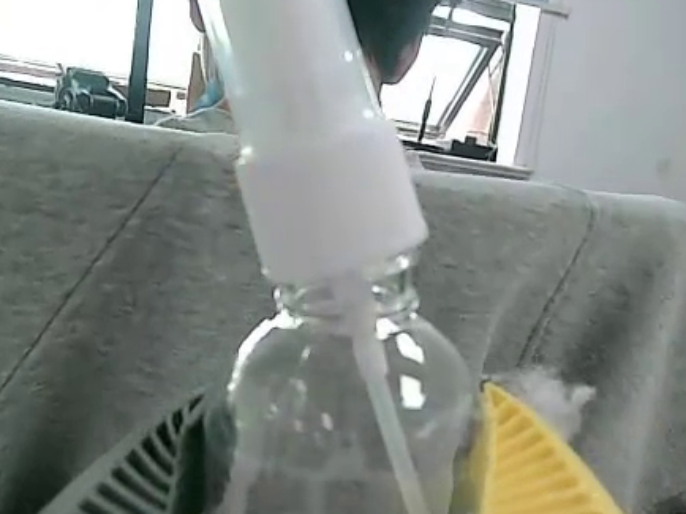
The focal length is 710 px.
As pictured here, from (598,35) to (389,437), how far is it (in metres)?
3.208

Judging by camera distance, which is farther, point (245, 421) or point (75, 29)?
point (75, 29)

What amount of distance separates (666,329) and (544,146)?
8.909 feet

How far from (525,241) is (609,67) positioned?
2959mm

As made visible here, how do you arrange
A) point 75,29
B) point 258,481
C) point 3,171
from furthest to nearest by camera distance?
point 75,29, point 3,171, point 258,481

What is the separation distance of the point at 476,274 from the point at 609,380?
0.113m

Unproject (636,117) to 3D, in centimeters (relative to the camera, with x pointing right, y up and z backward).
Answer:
(124.0, 58.9, -309.8)

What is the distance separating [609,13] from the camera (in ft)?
9.862

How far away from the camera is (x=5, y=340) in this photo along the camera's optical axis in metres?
0.326

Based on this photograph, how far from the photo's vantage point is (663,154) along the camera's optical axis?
3142 mm

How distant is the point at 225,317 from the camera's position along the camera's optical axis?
0.338 meters

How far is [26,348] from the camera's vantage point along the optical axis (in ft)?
1.078

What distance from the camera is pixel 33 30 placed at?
2445 millimetres

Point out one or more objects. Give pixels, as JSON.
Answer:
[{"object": "clear round bottle", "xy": [334, 350]}]

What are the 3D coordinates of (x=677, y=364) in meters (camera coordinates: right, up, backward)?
(0.193, -0.062, -0.423)

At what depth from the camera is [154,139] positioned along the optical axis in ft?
1.064

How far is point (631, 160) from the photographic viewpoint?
10.197 feet

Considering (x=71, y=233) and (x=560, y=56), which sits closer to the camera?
(x=71, y=233)
